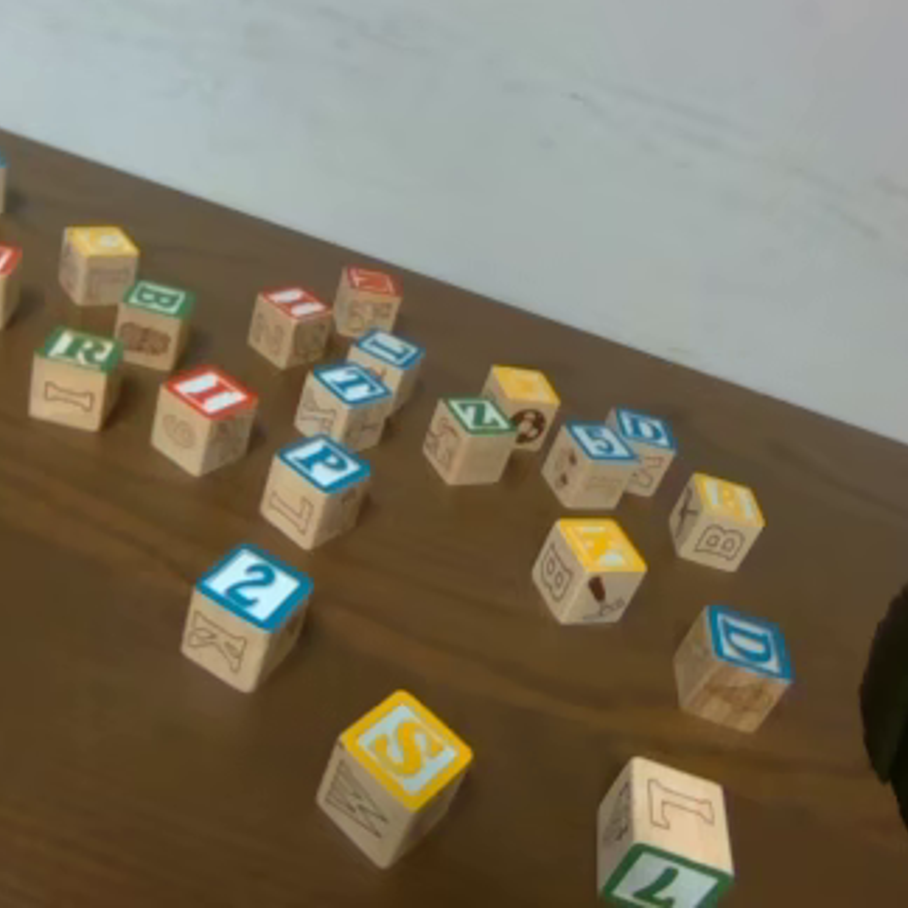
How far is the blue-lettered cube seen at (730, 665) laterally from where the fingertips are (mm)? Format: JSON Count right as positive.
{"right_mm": 120}
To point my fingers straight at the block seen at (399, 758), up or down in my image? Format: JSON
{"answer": "down"}
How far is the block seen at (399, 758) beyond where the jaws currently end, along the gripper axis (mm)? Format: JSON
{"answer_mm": 117}
